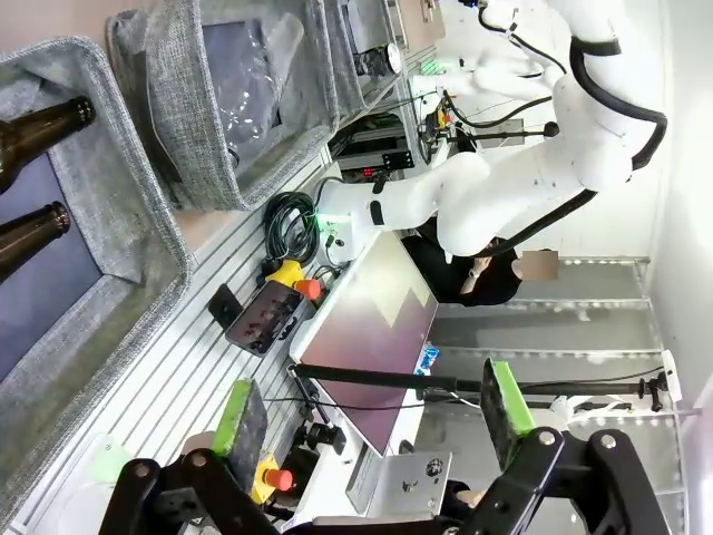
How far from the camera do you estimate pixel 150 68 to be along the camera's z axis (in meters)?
0.274

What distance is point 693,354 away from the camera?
2394 mm

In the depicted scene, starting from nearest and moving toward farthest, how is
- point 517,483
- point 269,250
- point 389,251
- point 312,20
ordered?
point 517,483 → point 312,20 → point 269,250 → point 389,251

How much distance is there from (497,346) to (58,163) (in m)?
3.564

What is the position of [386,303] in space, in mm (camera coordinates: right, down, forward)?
(79, 82, 1097)

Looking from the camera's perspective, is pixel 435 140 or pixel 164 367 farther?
pixel 435 140

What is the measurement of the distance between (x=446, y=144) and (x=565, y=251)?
7.190 ft

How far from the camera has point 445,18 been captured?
252.4cm

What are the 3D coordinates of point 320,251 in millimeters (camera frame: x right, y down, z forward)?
(-85, -51, 930)

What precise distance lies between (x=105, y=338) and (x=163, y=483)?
25.2 centimetres

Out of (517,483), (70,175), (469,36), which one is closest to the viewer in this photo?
(517,483)

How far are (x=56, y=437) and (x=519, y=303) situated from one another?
3884mm

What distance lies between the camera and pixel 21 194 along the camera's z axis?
0.227 metres

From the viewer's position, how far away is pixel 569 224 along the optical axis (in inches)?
134.72

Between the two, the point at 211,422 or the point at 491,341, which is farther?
the point at 491,341

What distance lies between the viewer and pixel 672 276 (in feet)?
9.260

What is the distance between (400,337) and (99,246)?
2.960 ft

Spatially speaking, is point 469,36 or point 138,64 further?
point 469,36

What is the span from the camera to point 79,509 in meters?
0.346

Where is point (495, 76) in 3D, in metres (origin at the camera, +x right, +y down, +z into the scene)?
(0.650, -0.928, 1.670)

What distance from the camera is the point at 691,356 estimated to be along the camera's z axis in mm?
2430

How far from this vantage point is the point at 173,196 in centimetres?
37.5

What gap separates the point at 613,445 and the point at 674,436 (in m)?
3.657
